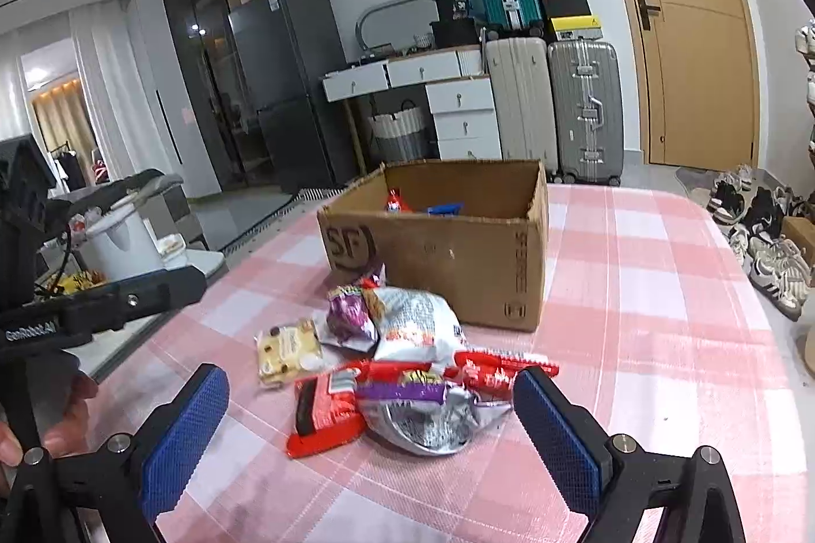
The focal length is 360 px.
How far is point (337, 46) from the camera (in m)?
2.47
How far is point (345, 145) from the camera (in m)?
2.69
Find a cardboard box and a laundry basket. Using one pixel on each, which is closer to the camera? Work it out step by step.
Cardboard box: at (480, 259), depth: about 28.0 cm
Laundry basket: at (400, 134), depth: about 222.2 cm
Comparison: 28.0 < 222.2
Closer: cardboard box
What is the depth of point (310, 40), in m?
2.25
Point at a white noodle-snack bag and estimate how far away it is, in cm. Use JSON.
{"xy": [416, 324], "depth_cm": 25.5}
